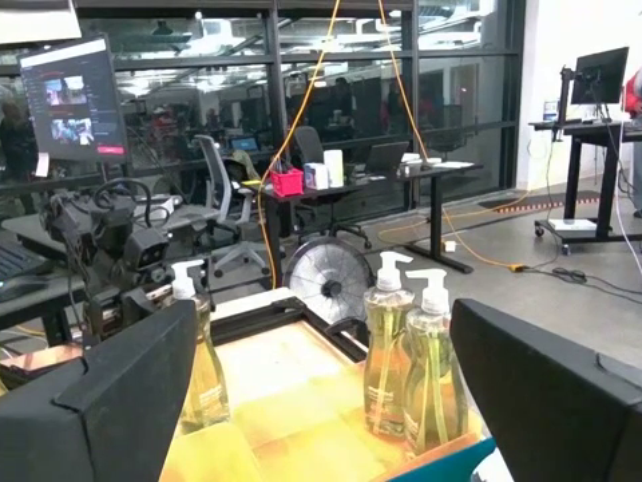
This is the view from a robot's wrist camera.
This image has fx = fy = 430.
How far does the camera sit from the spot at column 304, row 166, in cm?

279.8 centimeters from the camera.

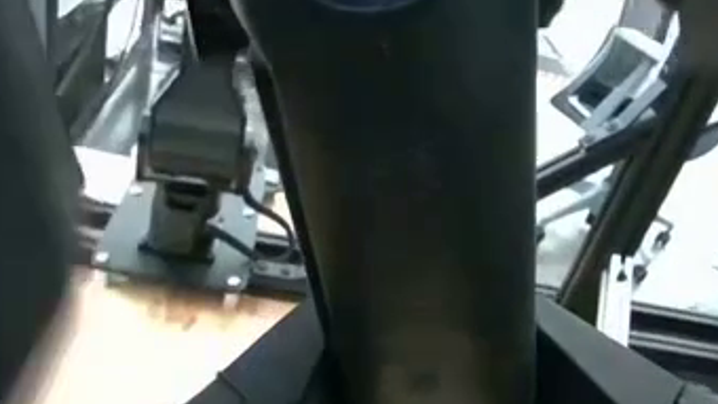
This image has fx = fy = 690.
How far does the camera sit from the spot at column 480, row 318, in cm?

7.6 centimeters from the camera.

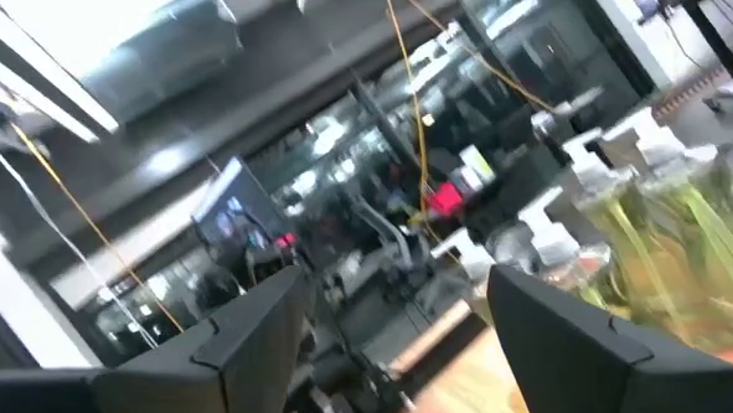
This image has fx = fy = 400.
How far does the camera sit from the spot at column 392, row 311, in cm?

358.8 centimeters from the camera.

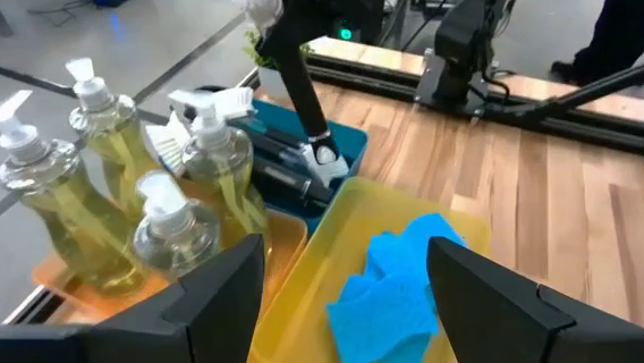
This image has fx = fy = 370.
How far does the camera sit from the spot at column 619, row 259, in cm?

48.7 centimeters from the camera.

